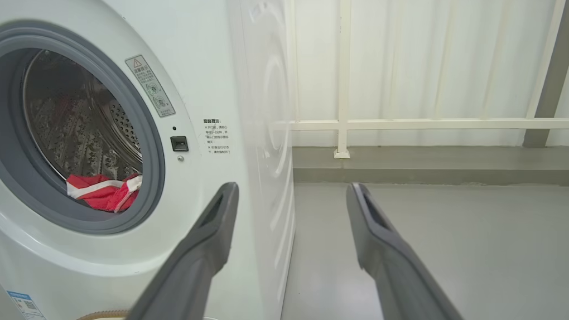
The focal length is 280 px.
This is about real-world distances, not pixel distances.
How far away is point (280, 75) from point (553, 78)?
1227 mm

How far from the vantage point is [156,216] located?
1.449 feet

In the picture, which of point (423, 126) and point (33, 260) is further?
point (423, 126)

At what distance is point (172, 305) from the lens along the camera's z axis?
5.9cm

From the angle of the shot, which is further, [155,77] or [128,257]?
[128,257]

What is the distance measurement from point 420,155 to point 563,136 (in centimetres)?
67.5

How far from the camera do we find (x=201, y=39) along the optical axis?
307mm

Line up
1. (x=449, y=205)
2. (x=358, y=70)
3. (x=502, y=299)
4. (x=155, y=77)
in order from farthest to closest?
1. (x=358, y=70)
2. (x=449, y=205)
3. (x=502, y=299)
4. (x=155, y=77)

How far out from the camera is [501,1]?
1.086 metres

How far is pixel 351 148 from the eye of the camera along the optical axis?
4.782 feet

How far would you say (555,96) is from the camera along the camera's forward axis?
1.114 metres

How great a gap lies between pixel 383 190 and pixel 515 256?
50.2 cm

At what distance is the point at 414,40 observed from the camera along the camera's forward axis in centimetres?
123.6

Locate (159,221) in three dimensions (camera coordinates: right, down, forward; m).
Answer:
(-0.208, 0.101, 0.445)

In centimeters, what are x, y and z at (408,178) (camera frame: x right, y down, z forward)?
(54.4, 7.9, 121.2)

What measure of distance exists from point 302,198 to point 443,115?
79.6 cm

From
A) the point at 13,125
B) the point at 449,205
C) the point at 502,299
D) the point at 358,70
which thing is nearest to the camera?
the point at 13,125

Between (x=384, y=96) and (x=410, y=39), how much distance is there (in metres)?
0.267

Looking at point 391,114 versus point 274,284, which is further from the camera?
point 391,114

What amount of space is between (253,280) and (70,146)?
1.951ft

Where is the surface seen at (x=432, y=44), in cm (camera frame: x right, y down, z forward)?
(65.3, -51.7, 122.7)

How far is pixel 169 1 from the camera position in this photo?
29.7 centimetres

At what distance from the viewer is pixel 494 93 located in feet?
3.952
